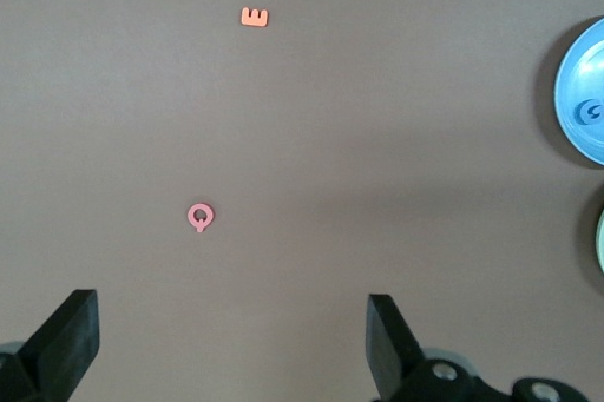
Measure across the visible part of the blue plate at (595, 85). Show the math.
True span ≈ 16.9 cm
Opposite edges: (595, 24), (595, 160)
Span in the image = 160 − 24 = 136 px
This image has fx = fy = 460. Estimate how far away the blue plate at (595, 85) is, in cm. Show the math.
Depth = focal length × true span ÷ span in the image = 460 × 16.9 ÷ 136 = 57.2 cm
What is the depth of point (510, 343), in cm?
62.1
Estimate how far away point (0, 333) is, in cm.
63.3
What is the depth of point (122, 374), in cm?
63.7
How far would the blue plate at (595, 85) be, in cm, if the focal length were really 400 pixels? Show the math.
Depth = focal length × true span ÷ span in the image = 400 × 16.9 ÷ 136 = 49.7 cm
